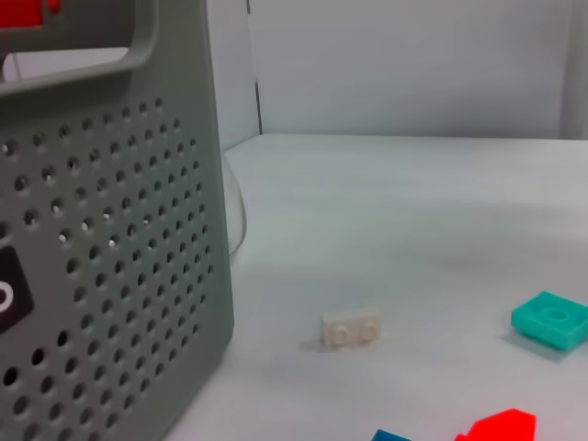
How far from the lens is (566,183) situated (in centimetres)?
51.4

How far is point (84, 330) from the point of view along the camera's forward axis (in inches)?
7.26

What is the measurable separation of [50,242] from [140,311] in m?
0.05

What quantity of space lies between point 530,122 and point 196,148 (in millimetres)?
576

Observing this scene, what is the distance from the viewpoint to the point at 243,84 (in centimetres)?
76.0

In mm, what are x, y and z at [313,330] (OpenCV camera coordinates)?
(14, 60, 318)

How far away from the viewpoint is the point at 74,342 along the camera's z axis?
0.18m

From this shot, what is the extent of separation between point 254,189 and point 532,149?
31.5 centimetres

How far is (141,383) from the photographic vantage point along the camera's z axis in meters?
0.21

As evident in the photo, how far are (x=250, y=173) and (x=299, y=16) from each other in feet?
0.82

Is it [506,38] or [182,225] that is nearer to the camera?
[182,225]

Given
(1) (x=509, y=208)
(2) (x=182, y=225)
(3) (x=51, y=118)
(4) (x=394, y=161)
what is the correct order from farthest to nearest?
1. (4) (x=394, y=161)
2. (1) (x=509, y=208)
3. (2) (x=182, y=225)
4. (3) (x=51, y=118)

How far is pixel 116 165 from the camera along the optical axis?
0.634 ft

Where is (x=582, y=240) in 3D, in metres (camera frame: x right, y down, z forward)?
(0.208, 0.011, 0.400)

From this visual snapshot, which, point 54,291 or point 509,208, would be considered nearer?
point 54,291

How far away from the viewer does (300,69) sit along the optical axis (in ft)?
2.51

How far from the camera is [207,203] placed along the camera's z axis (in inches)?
10.03

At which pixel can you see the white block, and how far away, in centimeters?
(352,329), 29.9 centimeters

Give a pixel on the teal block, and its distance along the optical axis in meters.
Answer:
(549, 319), 0.292 meters
